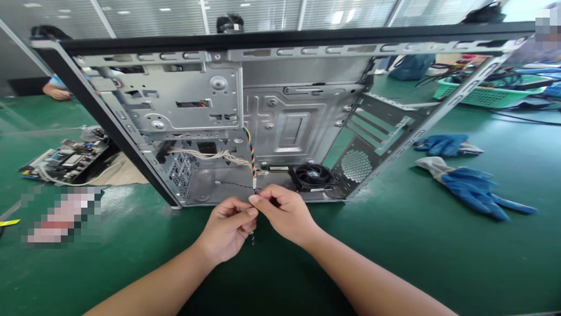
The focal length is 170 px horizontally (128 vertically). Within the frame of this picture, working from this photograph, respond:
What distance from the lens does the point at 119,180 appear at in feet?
1.259

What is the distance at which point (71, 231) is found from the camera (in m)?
0.289

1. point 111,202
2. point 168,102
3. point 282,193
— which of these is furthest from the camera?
point 111,202

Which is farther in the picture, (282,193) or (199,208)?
(199,208)

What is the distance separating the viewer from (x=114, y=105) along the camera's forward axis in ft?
0.445

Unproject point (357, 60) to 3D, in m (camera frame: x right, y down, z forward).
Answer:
(0.122, -0.216, 0.323)

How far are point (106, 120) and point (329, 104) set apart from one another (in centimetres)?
37.2

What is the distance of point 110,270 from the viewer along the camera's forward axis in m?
0.216

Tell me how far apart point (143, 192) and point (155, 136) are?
0.285 meters

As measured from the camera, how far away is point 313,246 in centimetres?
24.7

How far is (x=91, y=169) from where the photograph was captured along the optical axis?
0.406m

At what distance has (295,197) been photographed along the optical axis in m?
0.262

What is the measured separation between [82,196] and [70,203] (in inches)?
1.09

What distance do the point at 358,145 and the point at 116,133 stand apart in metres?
0.415

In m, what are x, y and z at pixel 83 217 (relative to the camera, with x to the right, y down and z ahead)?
(-0.490, 0.201, 0.311)

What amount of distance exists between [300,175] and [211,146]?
240 millimetres

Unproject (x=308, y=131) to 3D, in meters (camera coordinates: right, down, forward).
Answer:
(0.060, -0.084, 0.424)

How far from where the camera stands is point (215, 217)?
260 millimetres

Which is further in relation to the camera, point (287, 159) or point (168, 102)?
point (287, 159)

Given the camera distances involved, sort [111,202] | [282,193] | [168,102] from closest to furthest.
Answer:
[168,102] → [282,193] → [111,202]

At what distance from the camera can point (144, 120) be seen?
0.537 feet

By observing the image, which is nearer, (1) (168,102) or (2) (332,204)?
(1) (168,102)

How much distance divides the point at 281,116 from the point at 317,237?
0.968ft
